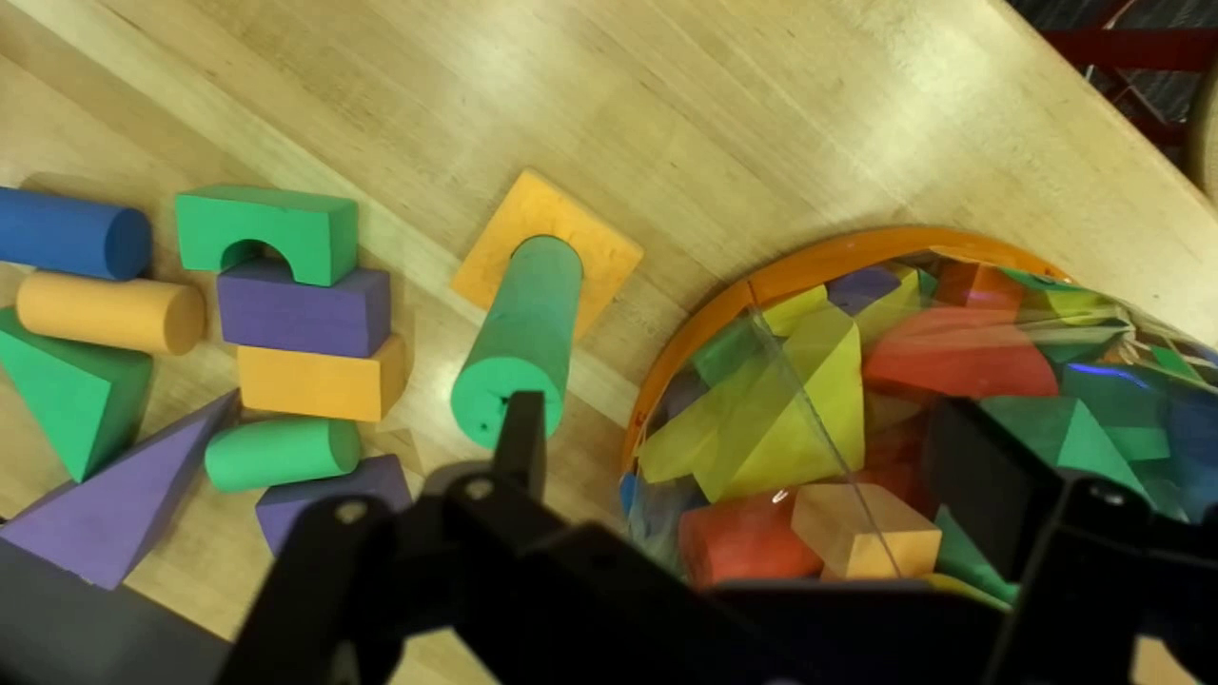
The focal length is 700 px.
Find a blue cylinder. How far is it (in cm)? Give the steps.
Pixel: (73, 236)
Opposite edges: (66, 272), (79, 199)
Size in pixels = √((79 - 66)² + (272 - 199)²) = 74 px
Real size ≈ 3.7 cm
Distance = focal length × real size / size in pixels = 700 × 3.7 / 74 = 35.0 cm
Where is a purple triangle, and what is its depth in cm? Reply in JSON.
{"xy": [95, 524], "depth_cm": 40.1}
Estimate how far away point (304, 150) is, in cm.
36.1
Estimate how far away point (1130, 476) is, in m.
0.269
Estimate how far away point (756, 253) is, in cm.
37.2
